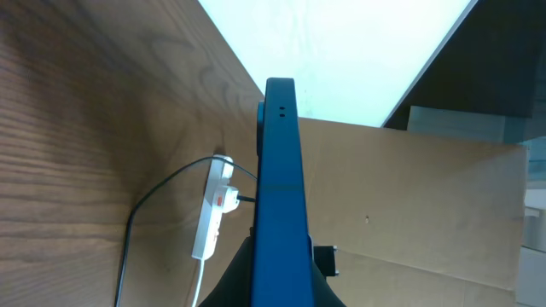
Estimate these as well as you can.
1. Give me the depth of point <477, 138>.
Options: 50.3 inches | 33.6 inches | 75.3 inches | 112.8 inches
33.6 inches
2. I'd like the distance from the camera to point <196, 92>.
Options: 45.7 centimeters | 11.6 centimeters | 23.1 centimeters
45.7 centimeters
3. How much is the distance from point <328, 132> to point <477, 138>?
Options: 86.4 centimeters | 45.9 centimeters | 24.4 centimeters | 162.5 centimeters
45.9 centimeters
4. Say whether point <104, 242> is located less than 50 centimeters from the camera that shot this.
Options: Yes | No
Yes
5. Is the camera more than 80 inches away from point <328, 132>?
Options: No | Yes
No
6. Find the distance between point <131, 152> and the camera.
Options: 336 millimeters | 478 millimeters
336 millimeters
